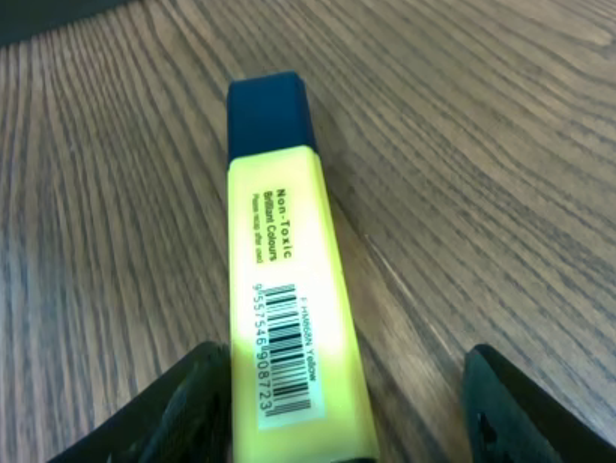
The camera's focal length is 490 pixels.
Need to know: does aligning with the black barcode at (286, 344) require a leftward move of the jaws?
Yep.
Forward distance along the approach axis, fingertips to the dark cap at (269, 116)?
6.0 centimeters.
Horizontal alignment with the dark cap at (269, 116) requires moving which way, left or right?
Left.
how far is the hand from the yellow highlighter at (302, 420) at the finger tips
1.4 centimeters.
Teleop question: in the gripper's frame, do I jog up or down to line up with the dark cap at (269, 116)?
Up.
